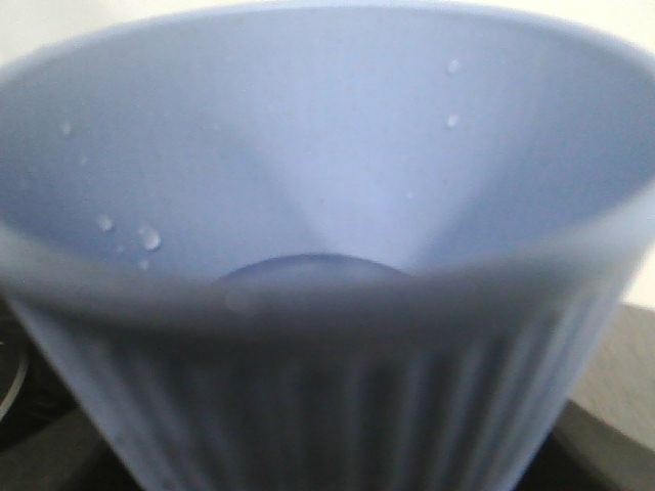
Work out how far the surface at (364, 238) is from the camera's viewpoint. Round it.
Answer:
~0.16 m
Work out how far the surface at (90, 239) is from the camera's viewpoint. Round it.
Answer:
~0.12 m
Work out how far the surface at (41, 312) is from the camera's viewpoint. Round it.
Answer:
~0.12 m
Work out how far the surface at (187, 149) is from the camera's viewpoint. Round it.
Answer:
~0.13 m
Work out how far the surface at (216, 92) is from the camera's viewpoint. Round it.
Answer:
~0.13 m
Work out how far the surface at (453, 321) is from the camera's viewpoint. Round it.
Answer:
~0.11 m
